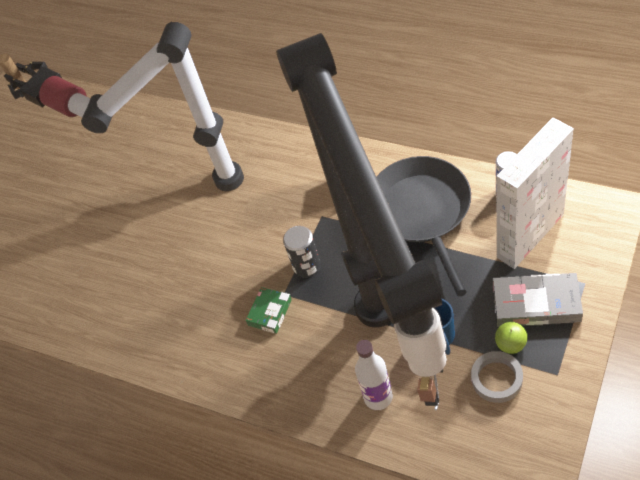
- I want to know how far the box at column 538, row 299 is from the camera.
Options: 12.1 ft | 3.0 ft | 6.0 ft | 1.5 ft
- 6.0 ft
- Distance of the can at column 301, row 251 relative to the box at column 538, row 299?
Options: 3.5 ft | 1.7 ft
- 1.7 ft
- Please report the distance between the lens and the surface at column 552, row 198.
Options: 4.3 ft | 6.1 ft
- 6.1 ft
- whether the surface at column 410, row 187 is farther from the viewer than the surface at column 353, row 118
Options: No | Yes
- No
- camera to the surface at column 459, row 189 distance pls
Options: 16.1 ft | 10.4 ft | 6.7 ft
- 6.7 ft
